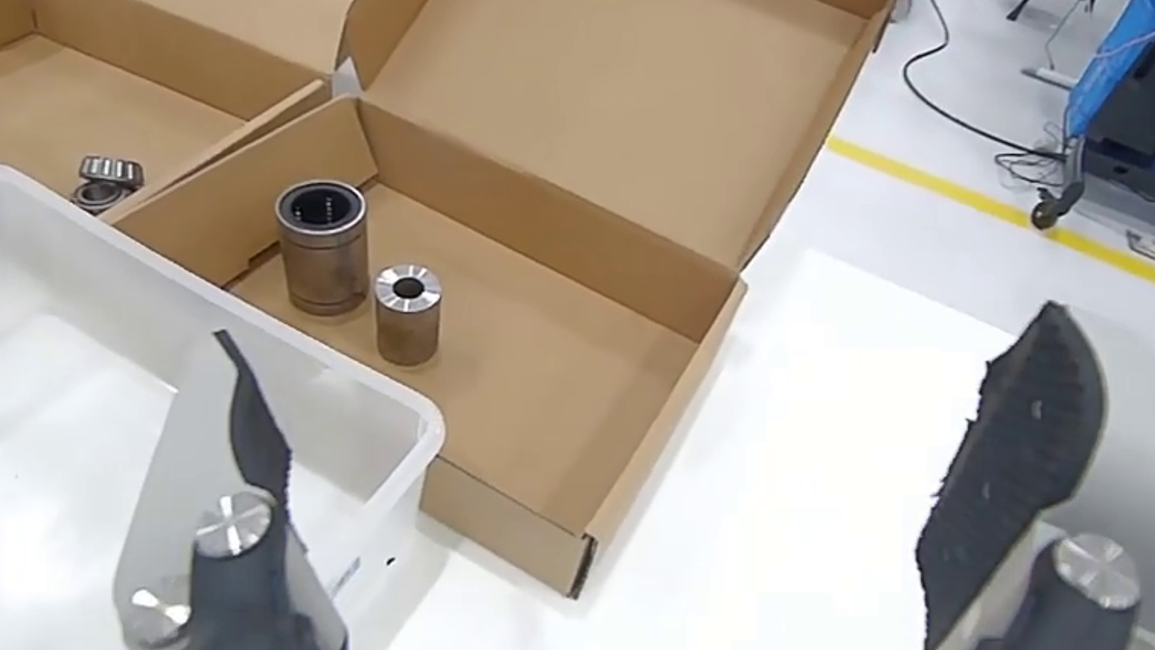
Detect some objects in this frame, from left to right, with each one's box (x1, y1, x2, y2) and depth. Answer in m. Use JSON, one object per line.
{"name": "brown cardboard box", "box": [116, 97, 744, 594], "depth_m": 0.486}
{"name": "metal cylinder", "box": [275, 180, 370, 317], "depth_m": 0.451}
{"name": "metal cylinder", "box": [374, 265, 443, 367], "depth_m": 0.435}

